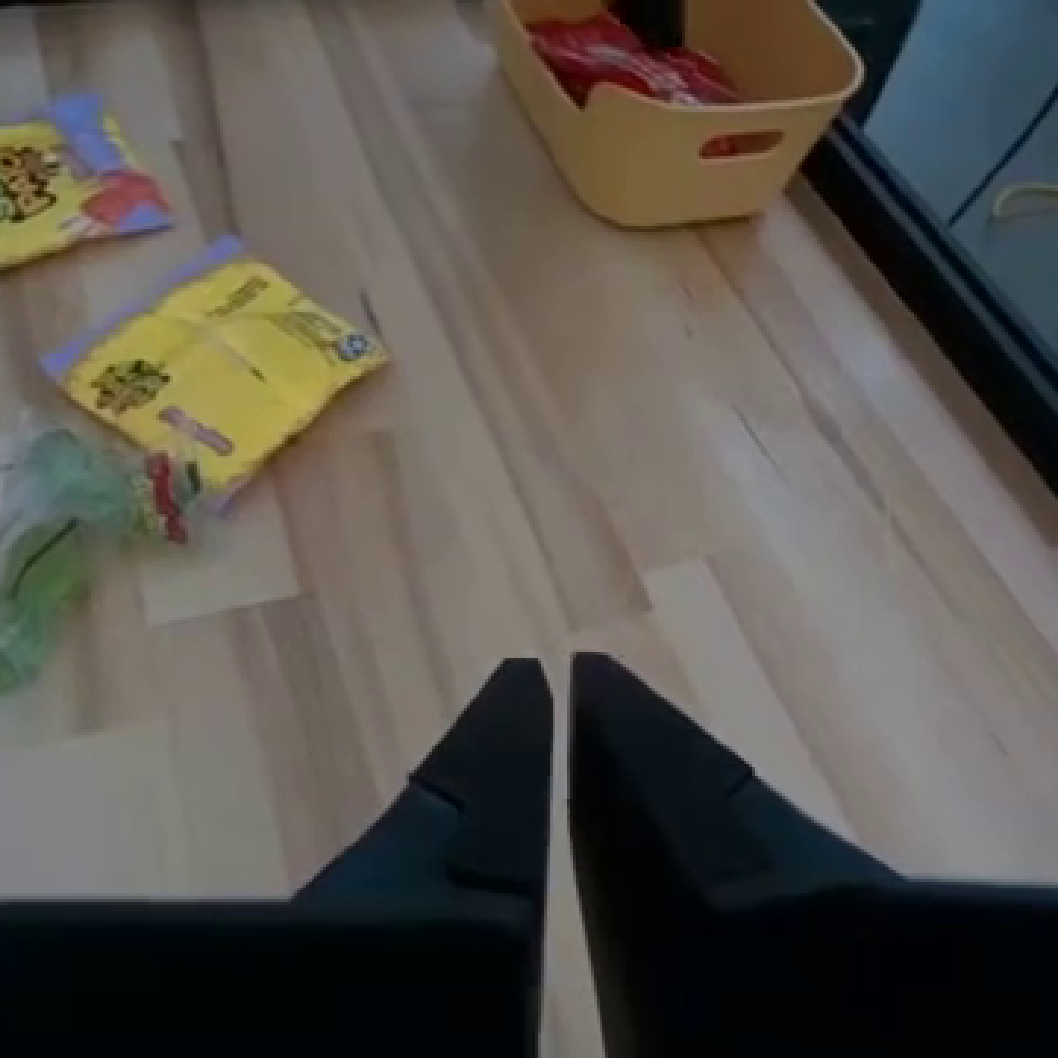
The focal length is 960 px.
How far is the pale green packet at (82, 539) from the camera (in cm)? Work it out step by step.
Real span ≈ 6.5 cm
Edges: (20, 688), (118, 455)
Apparent span = sqrt((118 - 20)^2 + (688 - 455)^2) = 253 px
Distance from the camera = focal length * real span / apparent span = 960 * 6.5 / 253 = 24.7 cm
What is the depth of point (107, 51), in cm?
39.0
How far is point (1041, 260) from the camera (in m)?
1.78
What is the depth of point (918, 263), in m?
0.36
